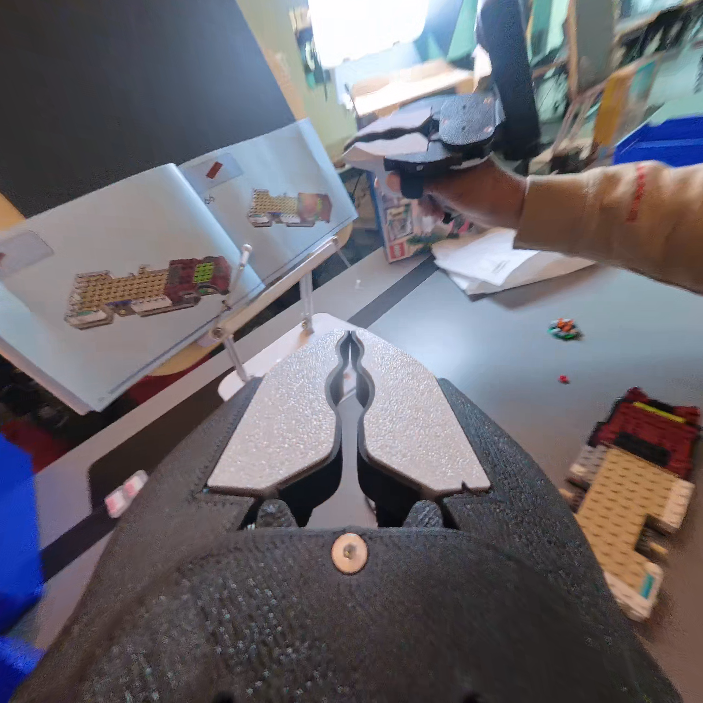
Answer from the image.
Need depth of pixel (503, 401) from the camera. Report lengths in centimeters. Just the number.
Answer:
32.9
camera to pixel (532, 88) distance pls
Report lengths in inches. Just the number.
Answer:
8.9
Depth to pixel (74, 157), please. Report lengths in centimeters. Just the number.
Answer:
21.8
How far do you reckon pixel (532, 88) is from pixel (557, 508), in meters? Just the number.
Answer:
0.300
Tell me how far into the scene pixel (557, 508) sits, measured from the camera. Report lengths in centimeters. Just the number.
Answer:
6.1
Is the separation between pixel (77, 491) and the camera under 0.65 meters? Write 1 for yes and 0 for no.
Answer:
1
